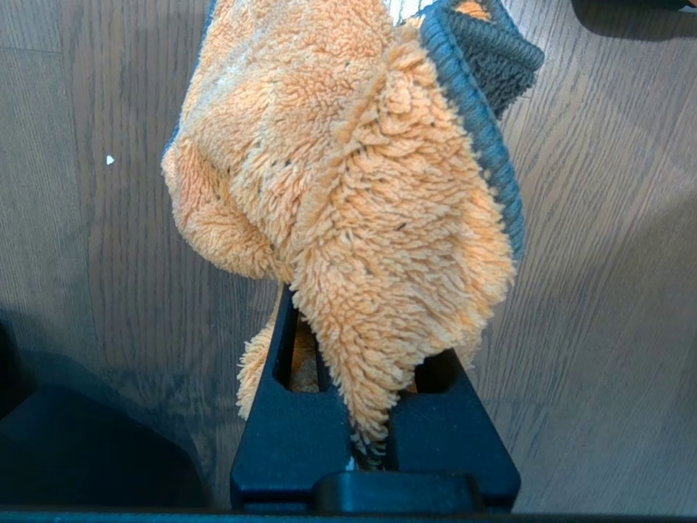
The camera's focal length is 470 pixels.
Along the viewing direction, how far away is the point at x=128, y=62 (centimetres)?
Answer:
35.3 cm
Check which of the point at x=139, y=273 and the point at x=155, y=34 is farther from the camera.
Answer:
the point at x=139, y=273
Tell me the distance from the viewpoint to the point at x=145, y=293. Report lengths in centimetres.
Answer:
43.6 cm
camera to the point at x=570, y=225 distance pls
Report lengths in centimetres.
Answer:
44.7 cm
